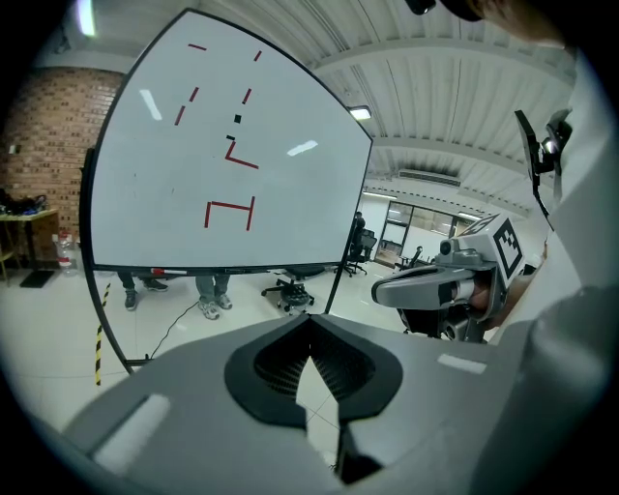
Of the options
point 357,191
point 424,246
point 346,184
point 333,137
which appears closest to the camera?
point 333,137

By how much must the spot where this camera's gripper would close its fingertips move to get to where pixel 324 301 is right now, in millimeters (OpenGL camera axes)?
(216, -773, -1998)

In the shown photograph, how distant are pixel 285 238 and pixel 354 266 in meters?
3.469

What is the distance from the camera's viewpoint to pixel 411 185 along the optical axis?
11.546 ft

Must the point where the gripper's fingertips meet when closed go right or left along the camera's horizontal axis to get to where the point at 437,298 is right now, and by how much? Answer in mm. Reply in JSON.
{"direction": "right", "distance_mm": 111}

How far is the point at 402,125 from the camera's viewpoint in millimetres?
1665

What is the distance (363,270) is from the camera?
3.791 metres

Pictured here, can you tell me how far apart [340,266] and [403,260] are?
3858 mm

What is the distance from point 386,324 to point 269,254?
6.669 feet

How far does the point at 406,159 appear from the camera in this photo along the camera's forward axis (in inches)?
99.67

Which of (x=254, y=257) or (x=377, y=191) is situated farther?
(x=377, y=191)

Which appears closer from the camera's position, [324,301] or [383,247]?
[324,301]

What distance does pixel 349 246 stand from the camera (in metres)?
1.008

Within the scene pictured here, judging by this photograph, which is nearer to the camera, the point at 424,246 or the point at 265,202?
the point at 265,202

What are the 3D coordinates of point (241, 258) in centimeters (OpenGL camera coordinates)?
(-25.4, -4.6, -51.3)

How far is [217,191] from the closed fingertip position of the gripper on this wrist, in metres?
0.464

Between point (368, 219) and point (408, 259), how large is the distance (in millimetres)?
2040

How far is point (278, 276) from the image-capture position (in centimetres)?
238.9

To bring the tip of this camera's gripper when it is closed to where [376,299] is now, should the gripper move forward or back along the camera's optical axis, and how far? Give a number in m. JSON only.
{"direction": "forward", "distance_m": 0.028}

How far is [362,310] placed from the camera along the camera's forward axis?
2031 millimetres

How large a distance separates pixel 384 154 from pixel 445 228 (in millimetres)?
3645

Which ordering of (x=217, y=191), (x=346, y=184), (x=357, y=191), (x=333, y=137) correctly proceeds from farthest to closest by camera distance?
(x=357, y=191)
(x=346, y=184)
(x=333, y=137)
(x=217, y=191)

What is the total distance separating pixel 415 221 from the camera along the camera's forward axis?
4538 mm

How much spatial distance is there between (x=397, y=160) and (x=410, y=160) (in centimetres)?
29.9

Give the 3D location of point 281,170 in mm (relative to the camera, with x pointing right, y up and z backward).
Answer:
(-105, 289, -514)

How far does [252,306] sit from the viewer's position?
1.565 meters

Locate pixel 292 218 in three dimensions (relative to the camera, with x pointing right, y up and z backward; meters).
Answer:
(-0.073, 0.122, -0.617)
